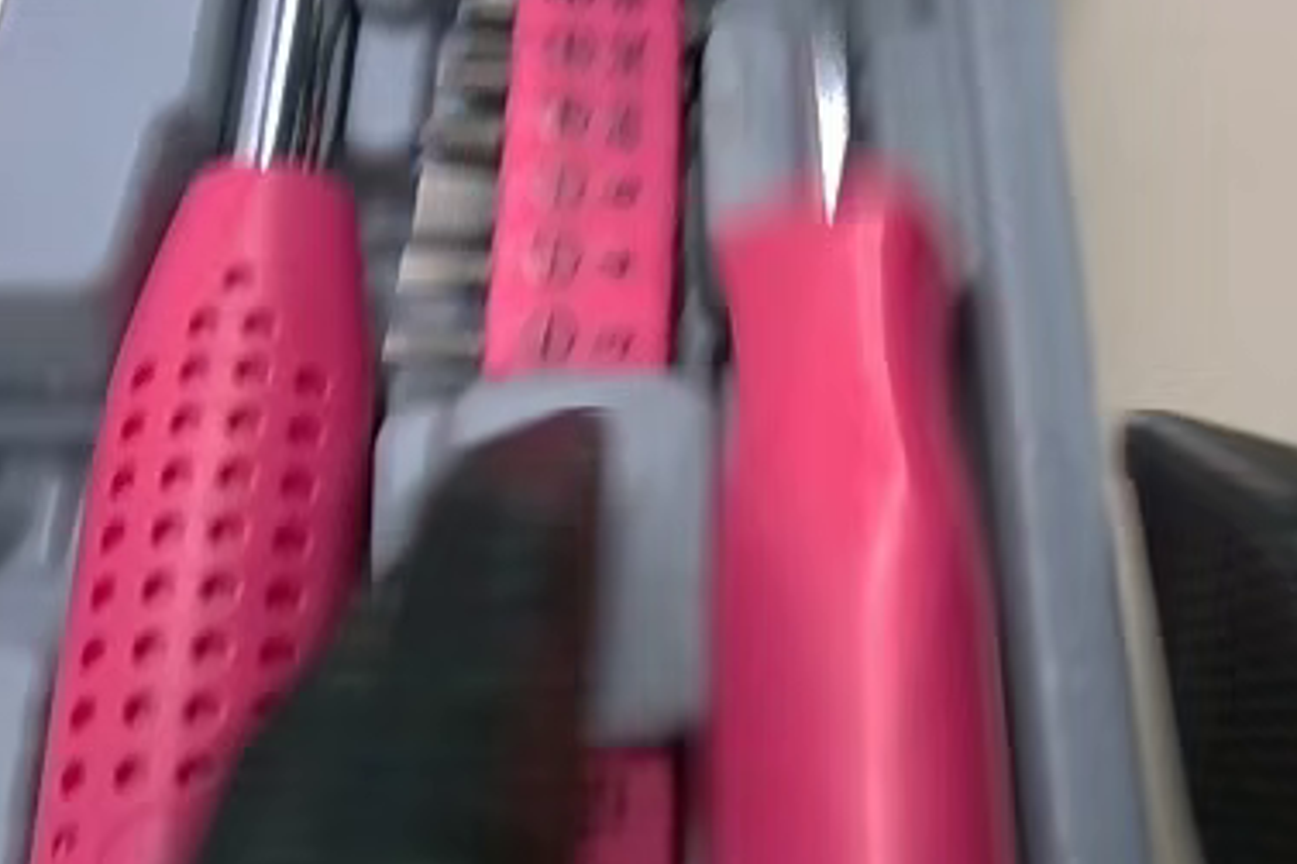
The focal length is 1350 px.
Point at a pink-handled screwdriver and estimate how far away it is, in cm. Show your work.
Position in the image: (844, 783)
Edges: (706, 733), (1006, 733)
Span in the image = 1006 − 706 = 300 px
Actual span ≈ 2.2 cm
Distance = focal length × actual span / span in the image = 1350 × 2.2 / 300 = 9.9 cm
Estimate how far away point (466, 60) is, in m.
0.127
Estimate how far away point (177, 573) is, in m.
0.100
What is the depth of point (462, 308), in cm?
11.9
